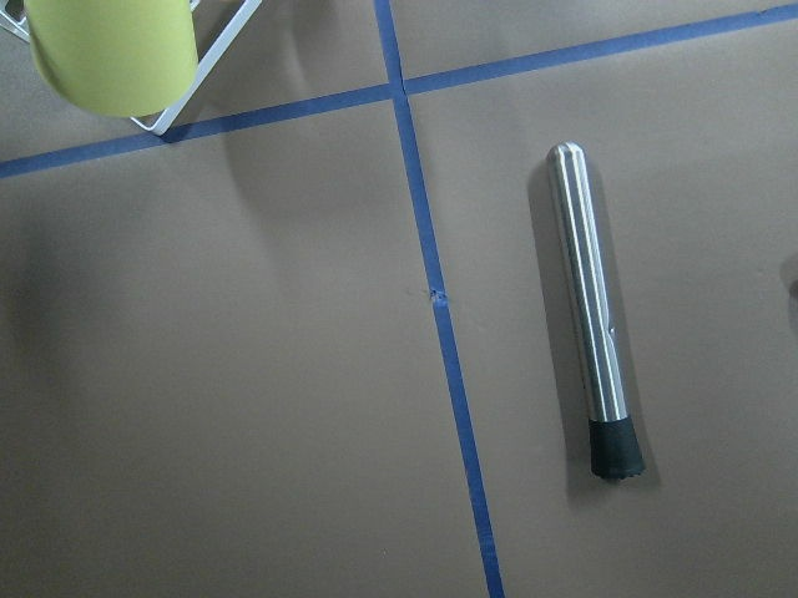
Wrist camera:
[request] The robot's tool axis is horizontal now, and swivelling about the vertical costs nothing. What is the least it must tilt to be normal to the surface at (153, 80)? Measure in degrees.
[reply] 18
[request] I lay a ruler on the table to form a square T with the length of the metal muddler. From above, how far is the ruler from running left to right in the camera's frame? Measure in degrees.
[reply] 8
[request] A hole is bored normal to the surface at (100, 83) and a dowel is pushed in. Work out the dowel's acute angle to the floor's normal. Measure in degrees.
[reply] 60
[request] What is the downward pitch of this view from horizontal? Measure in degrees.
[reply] 88
